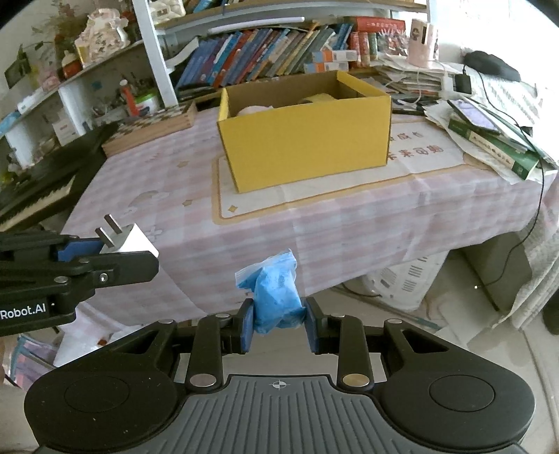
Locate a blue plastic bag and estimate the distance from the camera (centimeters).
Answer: (x=276, y=297), 13 cm
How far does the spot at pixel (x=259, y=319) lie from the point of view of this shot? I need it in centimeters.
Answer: Its depth is about 13 cm.
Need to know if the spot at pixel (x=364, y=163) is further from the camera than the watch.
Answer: I can't see the watch here.
